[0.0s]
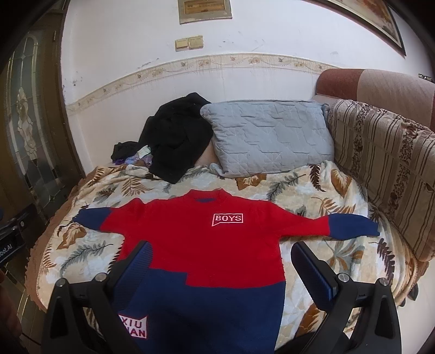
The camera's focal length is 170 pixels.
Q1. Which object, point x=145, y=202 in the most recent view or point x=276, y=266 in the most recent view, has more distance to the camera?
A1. Point x=145, y=202 in the most recent view.

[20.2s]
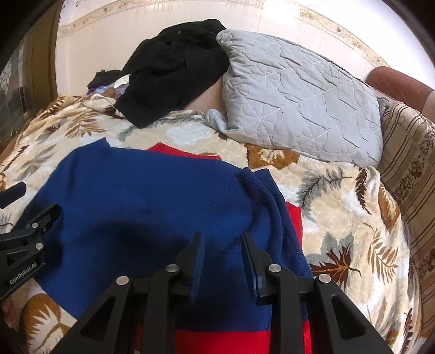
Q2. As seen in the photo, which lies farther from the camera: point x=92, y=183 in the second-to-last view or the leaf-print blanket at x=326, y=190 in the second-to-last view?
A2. Point x=92, y=183 in the second-to-last view.

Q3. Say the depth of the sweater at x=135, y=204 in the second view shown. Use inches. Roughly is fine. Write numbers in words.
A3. Seven inches.

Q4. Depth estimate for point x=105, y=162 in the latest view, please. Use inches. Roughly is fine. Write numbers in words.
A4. Eight inches.

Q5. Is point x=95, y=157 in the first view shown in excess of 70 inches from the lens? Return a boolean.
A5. False

